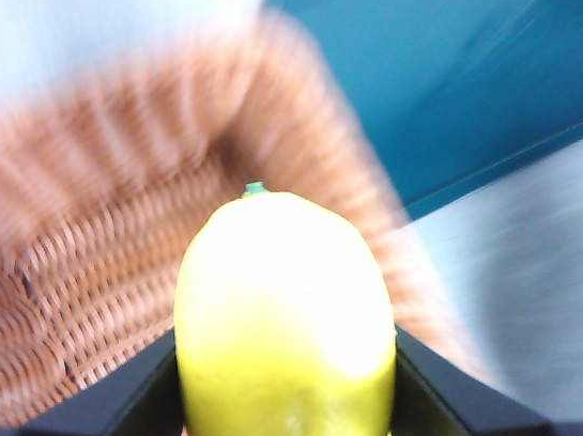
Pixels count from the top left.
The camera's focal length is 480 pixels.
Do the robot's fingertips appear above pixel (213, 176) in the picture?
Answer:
nope
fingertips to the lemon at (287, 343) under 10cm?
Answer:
yep
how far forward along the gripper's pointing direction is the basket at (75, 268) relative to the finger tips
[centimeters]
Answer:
11.3cm
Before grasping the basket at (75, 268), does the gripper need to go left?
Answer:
yep
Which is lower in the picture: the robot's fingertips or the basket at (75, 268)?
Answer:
the robot's fingertips
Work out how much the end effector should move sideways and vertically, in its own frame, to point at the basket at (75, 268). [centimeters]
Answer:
left: 10.7cm, down: 3.1cm
